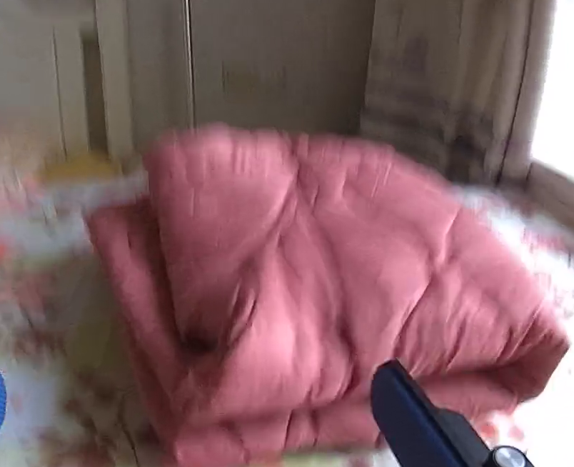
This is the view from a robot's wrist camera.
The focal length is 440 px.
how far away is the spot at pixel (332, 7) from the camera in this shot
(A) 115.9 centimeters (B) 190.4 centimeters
(A)
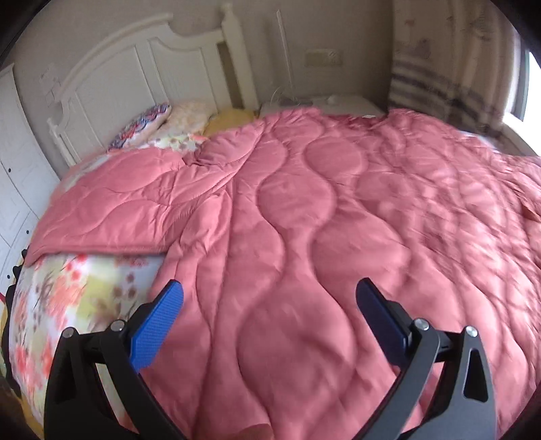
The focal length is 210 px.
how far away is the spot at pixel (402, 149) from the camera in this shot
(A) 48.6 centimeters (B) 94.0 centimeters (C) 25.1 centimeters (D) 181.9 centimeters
(C)
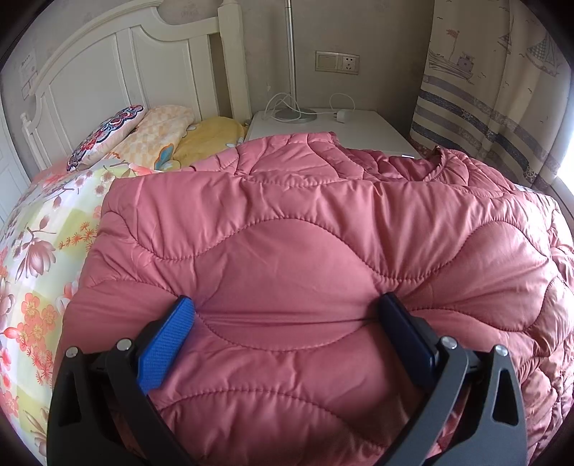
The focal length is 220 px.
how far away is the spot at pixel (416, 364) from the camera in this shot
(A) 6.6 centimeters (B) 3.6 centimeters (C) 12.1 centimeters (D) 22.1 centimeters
(A)
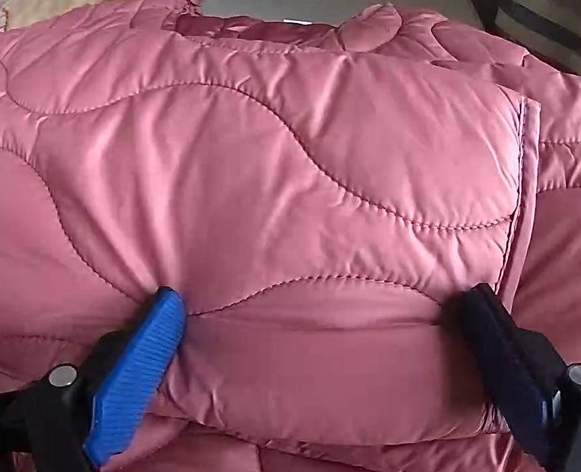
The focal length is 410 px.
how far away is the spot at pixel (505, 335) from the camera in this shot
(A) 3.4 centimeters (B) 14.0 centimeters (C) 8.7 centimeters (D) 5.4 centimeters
(C)
